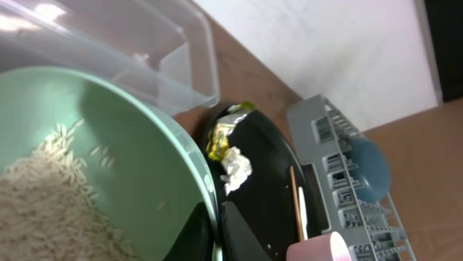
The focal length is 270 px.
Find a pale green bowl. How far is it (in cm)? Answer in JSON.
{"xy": [6, 113], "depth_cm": 10.9}
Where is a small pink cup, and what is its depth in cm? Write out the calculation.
Location: (321, 253)
Endpoints: (287, 250), (348, 250)
Size in pixels = 348 - 287 = 61 px
Actual size ~ 9.3 cm
Depth = focal length * actual size / size in pixels = 270 * 9.3 / 61 = 41.2 cm
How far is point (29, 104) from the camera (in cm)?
11.1
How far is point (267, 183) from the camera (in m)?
0.487
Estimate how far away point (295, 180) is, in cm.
57.2
